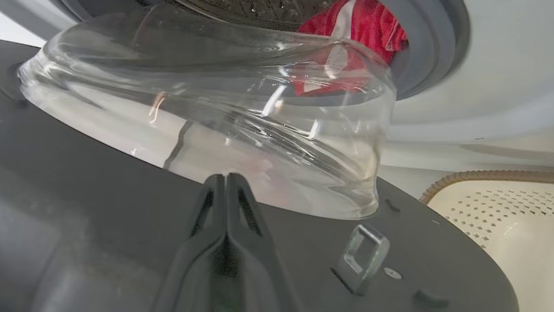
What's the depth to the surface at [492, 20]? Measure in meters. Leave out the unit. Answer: 0.171
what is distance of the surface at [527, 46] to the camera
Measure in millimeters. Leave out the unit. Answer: 188
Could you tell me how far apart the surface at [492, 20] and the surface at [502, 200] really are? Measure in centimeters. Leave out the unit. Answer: 32.0
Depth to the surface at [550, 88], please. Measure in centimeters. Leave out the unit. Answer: 22.8
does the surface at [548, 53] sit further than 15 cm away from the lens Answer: yes
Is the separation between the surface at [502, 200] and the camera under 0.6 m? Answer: yes
